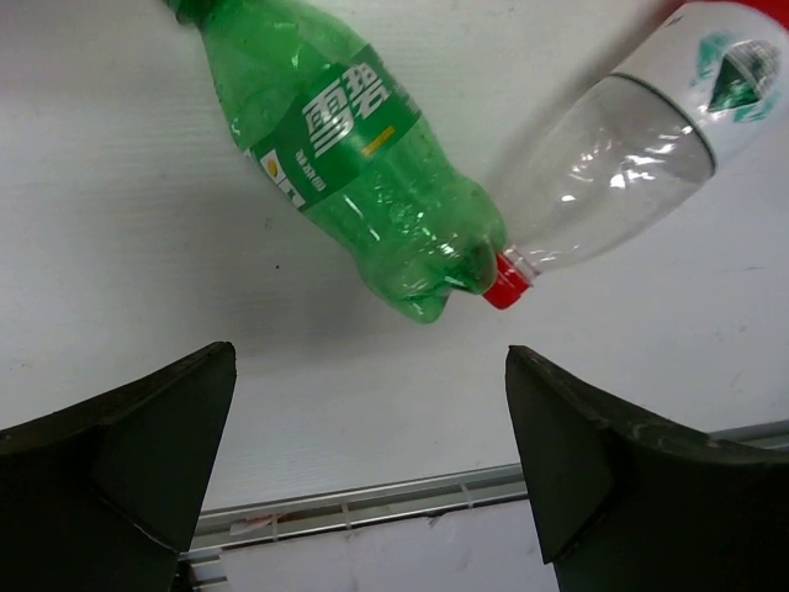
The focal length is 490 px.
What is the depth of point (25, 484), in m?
0.066
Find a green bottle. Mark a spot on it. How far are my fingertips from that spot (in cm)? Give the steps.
Where the fingertips would meet: at (367, 355), depth ≈ 14.9 cm
Green bottle: at (316, 110), depth ≈ 15.2 cm
Ahead = object depth − fingertip depth = 15.2 − 14.9 = 0.3 cm
Right of the fingertips ≈ -1.6 cm
Down from the fingertips ≈ -7.7 cm
Straight-line distance = √(ahead² + right² + down²) = √(0.3² + (-1.6)² + (-7.7)²) = 7.9 cm
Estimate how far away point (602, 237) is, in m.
0.210
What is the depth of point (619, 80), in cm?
19.1
